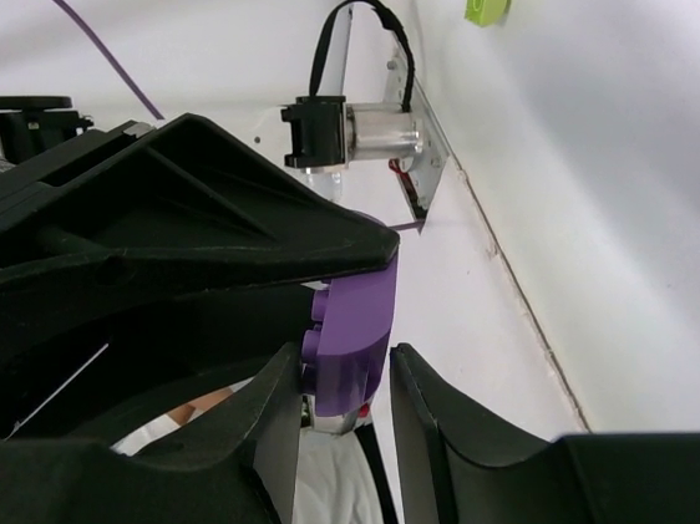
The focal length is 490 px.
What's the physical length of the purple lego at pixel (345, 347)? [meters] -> Probably 0.04 m.
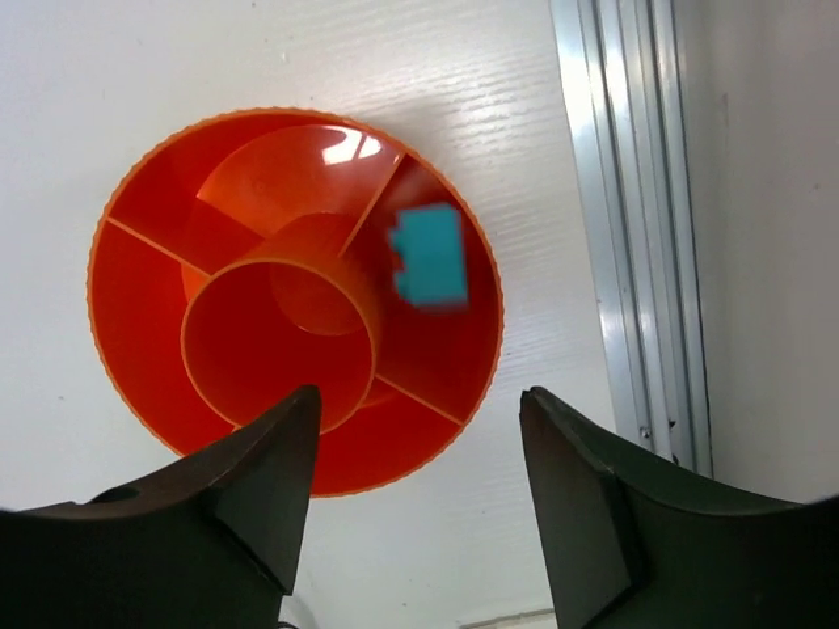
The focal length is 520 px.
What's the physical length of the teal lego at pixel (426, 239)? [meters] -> Probably 0.04 m.
